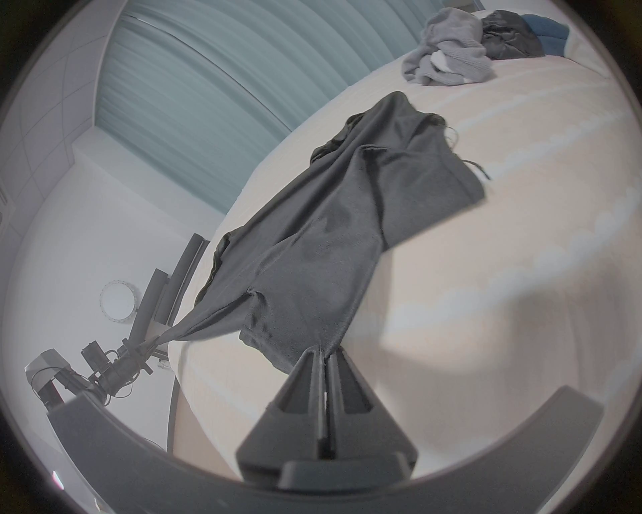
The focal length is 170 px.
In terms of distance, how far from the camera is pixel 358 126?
0.667ft

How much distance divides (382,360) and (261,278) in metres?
0.14

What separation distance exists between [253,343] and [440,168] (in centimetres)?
21.9

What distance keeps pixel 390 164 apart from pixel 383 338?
137 millimetres

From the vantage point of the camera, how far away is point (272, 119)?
3.801 ft

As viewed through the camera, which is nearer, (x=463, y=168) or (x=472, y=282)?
(x=472, y=282)

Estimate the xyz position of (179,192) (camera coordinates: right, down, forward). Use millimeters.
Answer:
(-1881, -858, 1812)

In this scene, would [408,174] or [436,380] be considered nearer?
[436,380]

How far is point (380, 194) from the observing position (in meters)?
0.13

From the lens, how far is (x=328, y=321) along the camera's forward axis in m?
0.11

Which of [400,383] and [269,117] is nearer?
[400,383]

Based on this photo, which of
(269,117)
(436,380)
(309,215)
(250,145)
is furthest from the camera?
(250,145)

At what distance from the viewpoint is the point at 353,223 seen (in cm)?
12.7

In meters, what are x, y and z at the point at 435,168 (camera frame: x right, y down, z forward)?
(0.088, -0.068, 0.108)

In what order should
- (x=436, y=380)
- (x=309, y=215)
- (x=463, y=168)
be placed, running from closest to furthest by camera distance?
(x=436, y=380) < (x=463, y=168) < (x=309, y=215)

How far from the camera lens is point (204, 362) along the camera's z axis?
0.23 m

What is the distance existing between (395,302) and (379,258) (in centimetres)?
2.9

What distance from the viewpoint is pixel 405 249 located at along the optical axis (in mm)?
103

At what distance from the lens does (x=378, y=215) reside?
11.9 centimetres

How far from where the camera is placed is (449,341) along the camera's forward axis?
0.208ft

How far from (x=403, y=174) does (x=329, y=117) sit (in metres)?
0.54

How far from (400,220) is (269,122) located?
1606 mm

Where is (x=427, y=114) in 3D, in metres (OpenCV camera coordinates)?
(0.114, -0.152, 0.132)
